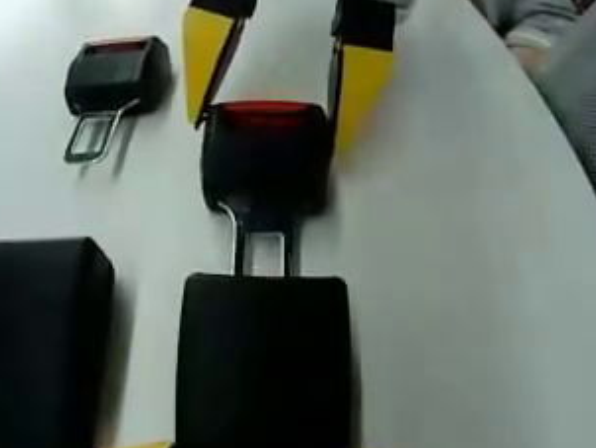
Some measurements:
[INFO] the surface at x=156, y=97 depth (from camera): 20.0 cm.
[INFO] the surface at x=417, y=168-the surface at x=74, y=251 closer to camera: The surface at x=74, y=251.
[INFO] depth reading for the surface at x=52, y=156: 17.6 cm.
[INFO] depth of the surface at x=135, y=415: 11.9 cm.
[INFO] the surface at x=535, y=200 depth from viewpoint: 19.5 cm.
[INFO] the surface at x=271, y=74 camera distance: 22.3 cm.
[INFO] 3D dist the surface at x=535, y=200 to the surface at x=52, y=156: 24.7 cm.
